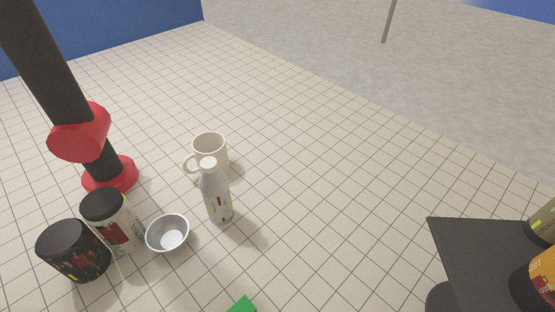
The bowl at pixel column 167, row 233 sits 57.2 cm from the camera.
The range from the camera to the can at pixel column 73, row 251 is 44.2 cm.
Along the camera's viewing axis, the jar at pixel column 113, row 219 is 47.0 cm out.
The bottle at pixel column 215, row 192 appears at a camera distance of 50.9 cm.
Measured from the camera, the farther of the surface at column 275, row 139 and the surface at column 30, row 260 is the surface at column 275, row 139.
The Euclidean distance from the can at pixel column 73, row 251 to the jar at pixel column 113, row 219 measures 7.0 cm.
The distance from the camera to the surface at column 100, row 150 is 54.7 cm.
A string stretched from the bottle at pixel column 215, row 192 to the bowl at pixel column 167, row 233 would measure 16.0 cm.
